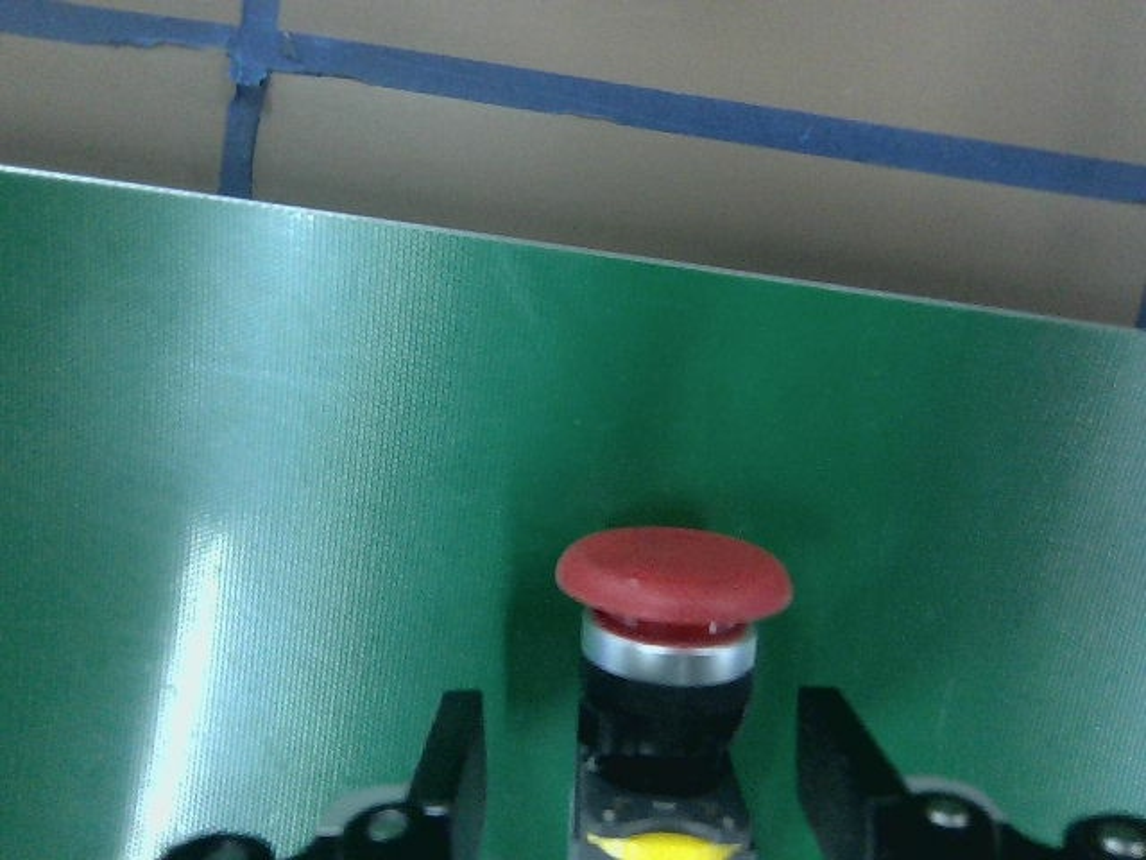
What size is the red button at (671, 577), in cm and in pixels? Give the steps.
Actual span ≈ 4.1 cm
Edge pixels: (559, 559), (791, 598)
Span in pixels = √((791 − 559)² + (598 − 559)²) = 235 px
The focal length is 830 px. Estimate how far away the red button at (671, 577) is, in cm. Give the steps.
Depth = focal length × actual span / span in pixels = 830 × 4.1 / 235 = 14.5 cm
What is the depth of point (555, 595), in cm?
16.4
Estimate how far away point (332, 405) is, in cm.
15.9
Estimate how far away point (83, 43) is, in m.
0.21
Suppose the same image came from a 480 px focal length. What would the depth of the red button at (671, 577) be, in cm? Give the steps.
Depth = focal length × actual span / span in pixels = 480 × 4.1 / 235 = 8.4 cm
